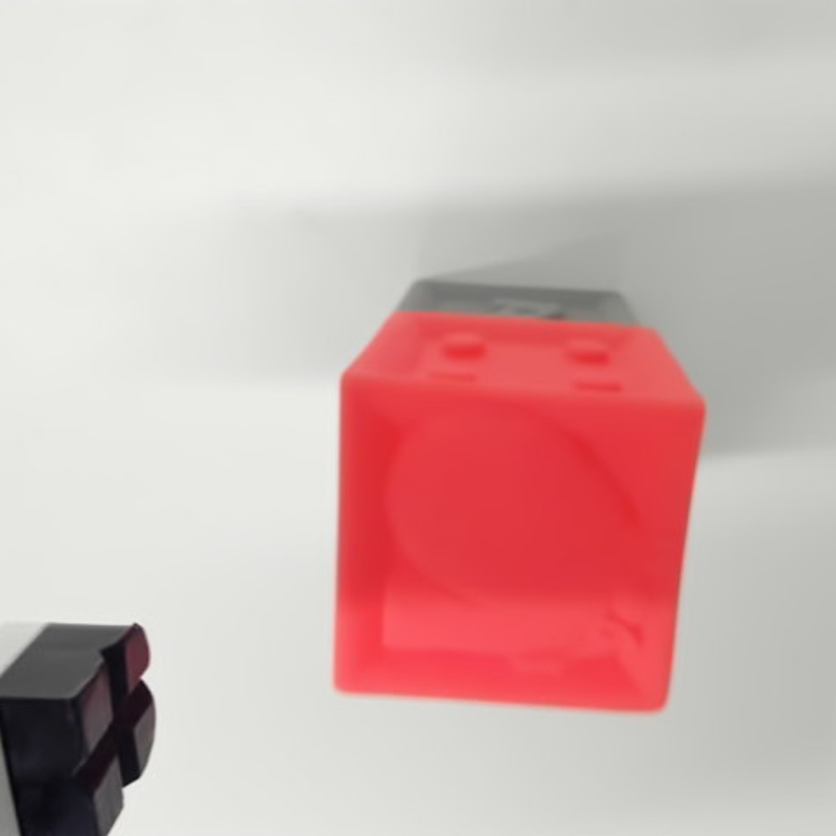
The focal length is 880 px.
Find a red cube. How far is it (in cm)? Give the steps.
Pixel: (523, 448)
Edge pixels: (342, 483), (686, 507)
Apparent size = √((686 - 342)² + (507 - 483)²) = 345 px
True size ≈ 5.3 cm
Distance = focal length · true size / apparent size = 880 · 5.3 / 345 = 13.5 cm
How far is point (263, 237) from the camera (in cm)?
23.4
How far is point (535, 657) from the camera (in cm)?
14.4
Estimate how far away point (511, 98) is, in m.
0.222
